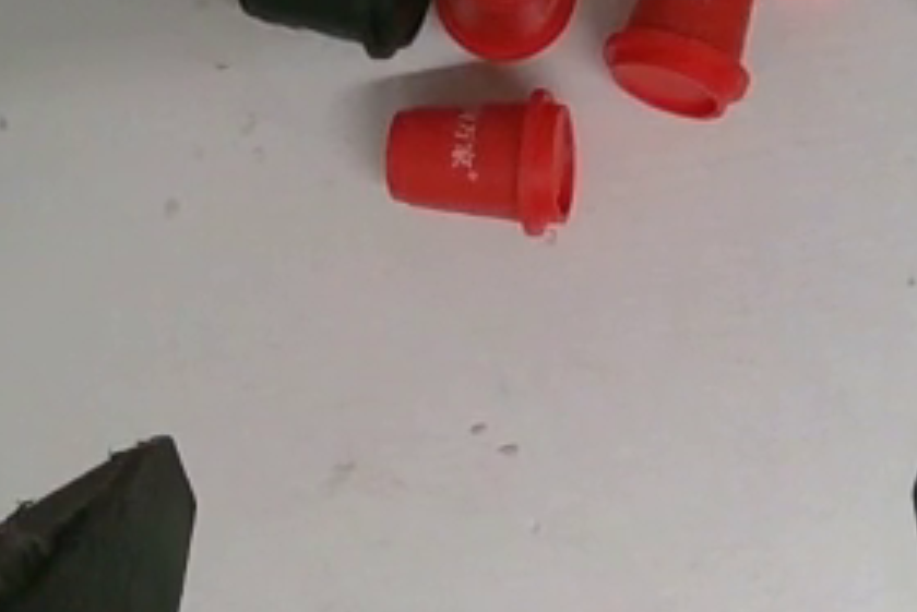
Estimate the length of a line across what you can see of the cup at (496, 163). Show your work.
Actual span ≈ 4.6 cm
Edge pixels: (388, 163), (574, 163)
Span in pixels = 574 - 388 = 186 px
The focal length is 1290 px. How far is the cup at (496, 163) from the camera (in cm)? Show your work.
Distance = focal length · actual span / span in pixels = 1290 · 4.6 / 186 = 31.9 cm
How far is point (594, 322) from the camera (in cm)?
33.9
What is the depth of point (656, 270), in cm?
33.8
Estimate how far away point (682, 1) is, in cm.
30.8
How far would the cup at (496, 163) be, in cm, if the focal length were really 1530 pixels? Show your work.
Distance = focal length · actual span / span in pixels = 1530 · 4.6 / 186 = 37.8 cm
